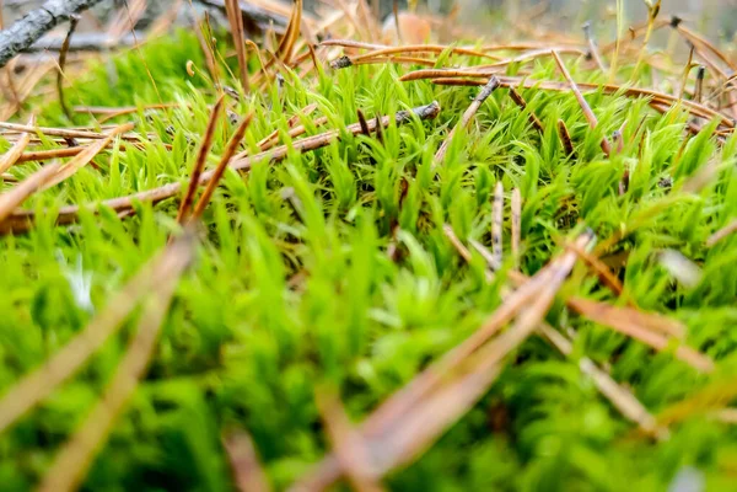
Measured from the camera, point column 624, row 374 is 2.7 inches away.
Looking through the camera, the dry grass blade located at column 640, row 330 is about 2.7 inches away.
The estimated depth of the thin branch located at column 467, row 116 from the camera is 3.8 inches.
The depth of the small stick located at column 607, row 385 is 2.6 inches.
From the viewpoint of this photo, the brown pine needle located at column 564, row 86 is 4.2 inches away.
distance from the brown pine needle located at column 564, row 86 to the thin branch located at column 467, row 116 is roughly 0.9 inches
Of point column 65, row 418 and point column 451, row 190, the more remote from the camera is point column 451, row 190.
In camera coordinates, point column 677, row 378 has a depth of 2.6 inches.
